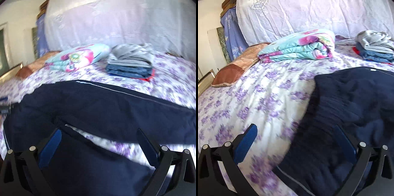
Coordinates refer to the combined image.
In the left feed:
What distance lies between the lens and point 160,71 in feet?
1.48

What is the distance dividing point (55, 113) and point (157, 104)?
33.1cm

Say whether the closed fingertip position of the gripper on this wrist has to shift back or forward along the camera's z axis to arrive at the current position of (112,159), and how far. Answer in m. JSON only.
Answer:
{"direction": "forward", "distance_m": 0.022}

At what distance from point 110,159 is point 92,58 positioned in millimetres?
603

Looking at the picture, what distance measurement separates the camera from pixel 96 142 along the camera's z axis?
187mm

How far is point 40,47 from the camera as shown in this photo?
1207mm

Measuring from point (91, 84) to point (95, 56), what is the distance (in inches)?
13.10

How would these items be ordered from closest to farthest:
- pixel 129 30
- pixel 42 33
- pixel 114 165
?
pixel 114 165, pixel 129 30, pixel 42 33

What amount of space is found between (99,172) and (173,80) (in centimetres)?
54.5

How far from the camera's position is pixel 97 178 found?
0.365 feet

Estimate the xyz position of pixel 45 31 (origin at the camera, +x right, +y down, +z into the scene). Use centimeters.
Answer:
(-71.8, -92.4, 87.8)

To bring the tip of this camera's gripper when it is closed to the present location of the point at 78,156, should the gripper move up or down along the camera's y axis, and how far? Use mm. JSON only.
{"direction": "down", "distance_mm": 67}

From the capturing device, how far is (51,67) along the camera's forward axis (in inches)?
25.73

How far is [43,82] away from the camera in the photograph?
18.95 inches

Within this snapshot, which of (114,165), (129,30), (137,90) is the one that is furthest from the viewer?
(129,30)

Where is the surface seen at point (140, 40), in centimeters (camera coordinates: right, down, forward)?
(31.3, -43.3, 54.7)

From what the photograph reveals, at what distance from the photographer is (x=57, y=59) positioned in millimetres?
595

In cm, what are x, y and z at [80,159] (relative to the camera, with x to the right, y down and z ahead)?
(-3.3, 11.4, 14.4)

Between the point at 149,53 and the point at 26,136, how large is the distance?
1.849ft

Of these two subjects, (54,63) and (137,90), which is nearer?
(137,90)

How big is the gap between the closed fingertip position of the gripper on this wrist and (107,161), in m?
0.08

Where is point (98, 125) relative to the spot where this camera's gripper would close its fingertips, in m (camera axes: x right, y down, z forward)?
(-0.002, 0.024, 0.095)

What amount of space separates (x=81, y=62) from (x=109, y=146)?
496mm

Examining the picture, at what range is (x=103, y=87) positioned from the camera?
0.36m

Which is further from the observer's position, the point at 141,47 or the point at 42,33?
the point at 42,33

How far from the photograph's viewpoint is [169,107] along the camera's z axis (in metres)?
0.24
